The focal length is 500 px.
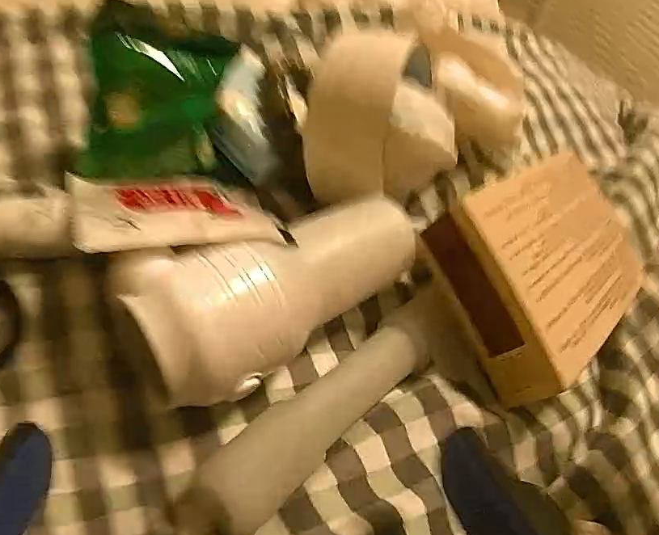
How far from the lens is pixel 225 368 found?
119 millimetres

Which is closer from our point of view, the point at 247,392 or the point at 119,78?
the point at 247,392

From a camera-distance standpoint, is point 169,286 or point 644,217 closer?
point 169,286

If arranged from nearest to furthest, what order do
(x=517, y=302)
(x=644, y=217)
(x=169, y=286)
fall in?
(x=169, y=286) < (x=517, y=302) < (x=644, y=217)

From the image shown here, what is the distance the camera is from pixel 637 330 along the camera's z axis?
19.6 cm

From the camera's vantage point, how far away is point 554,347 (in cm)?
14.6

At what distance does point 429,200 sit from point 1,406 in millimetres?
188

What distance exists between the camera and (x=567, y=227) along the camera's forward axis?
0.576 feet

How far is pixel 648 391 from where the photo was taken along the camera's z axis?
176mm

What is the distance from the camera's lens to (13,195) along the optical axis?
14.9 centimetres

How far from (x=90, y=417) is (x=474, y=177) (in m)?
0.192

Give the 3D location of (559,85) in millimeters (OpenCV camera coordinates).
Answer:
(163, -124, 300)

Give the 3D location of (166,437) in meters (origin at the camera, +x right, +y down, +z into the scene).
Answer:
(-0.044, 0.047, 0.126)

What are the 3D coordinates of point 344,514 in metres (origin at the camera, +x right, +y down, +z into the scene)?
(0.006, 0.066, 0.122)

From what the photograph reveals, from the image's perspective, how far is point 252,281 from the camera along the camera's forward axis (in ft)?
0.418

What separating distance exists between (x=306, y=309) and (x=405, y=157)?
64 millimetres

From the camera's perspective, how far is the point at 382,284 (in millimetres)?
164

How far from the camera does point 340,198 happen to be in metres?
0.179

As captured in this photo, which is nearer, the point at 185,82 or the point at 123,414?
the point at 123,414

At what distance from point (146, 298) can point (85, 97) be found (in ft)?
0.404

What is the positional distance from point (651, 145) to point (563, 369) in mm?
201

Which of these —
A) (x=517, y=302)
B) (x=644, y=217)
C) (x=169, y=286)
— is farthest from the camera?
(x=644, y=217)
